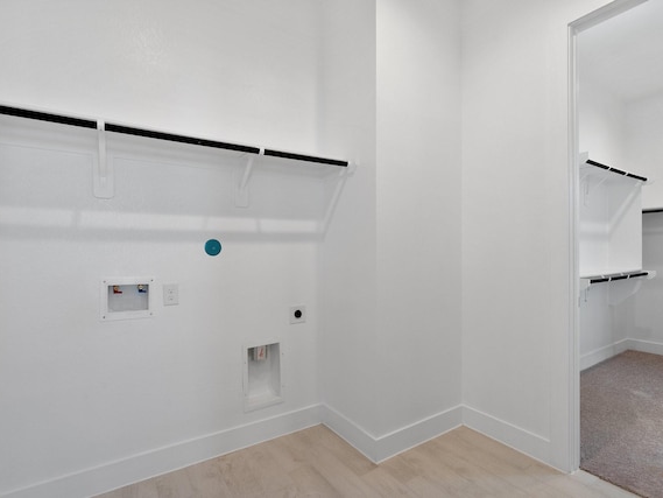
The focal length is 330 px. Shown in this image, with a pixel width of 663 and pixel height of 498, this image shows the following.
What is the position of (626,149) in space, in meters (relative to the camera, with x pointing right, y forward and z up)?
(3.11, 3.66, 1.05)

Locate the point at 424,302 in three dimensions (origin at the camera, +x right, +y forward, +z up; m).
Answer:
(0.55, 1.99, -0.32)

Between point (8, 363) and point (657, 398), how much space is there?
400 cm

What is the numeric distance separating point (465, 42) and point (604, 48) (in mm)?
1405

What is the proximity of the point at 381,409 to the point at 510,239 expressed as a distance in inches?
46.7

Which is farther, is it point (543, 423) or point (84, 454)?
point (543, 423)

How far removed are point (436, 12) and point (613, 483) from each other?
8.71 ft

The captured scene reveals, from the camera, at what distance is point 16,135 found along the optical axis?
1349 mm

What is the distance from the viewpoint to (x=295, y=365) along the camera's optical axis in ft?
6.85

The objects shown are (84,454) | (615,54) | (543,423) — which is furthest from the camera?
(615,54)

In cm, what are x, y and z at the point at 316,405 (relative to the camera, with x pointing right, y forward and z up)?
(-10, 215, -101)

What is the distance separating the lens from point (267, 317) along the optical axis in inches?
78.3

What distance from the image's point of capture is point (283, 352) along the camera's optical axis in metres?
2.05

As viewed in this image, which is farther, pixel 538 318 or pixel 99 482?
pixel 538 318

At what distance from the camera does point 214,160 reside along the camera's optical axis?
1.80 metres

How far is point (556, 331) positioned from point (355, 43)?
189 centimetres

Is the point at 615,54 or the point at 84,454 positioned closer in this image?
the point at 84,454

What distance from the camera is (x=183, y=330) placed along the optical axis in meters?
1.71

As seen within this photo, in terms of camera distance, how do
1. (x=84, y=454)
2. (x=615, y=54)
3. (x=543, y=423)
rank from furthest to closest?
(x=615, y=54) → (x=543, y=423) → (x=84, y=454)

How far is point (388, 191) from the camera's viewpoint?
72.1 inches

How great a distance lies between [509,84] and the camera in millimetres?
1930

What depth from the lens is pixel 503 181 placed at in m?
1.96

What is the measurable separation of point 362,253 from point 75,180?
4.69 ft
